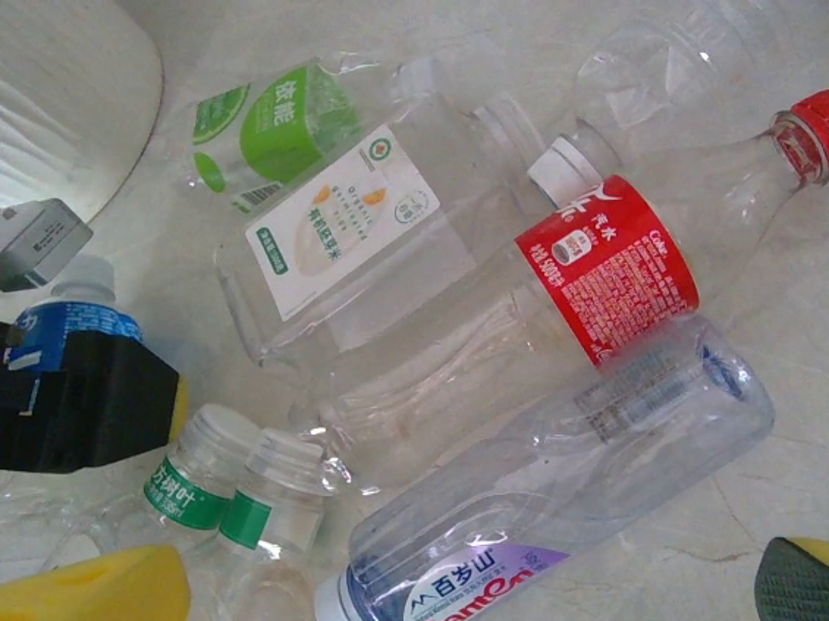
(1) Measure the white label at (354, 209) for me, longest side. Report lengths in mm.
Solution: It measures roughly 86 mm.
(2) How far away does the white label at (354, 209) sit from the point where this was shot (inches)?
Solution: Maybe 10.4 in.
